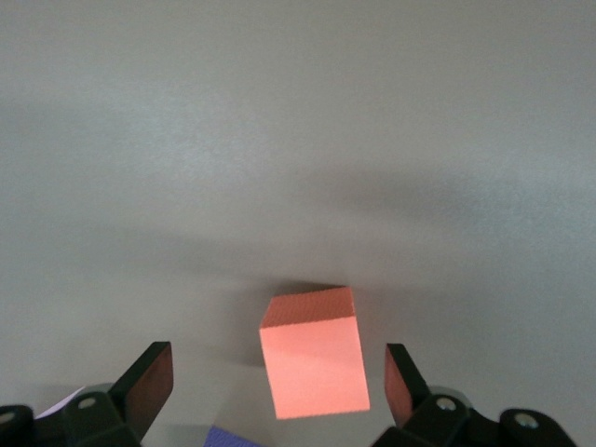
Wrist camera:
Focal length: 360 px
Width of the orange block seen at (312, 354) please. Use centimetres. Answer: approximately 5.9 cm
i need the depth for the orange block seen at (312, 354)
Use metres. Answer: approximately 0.219 m
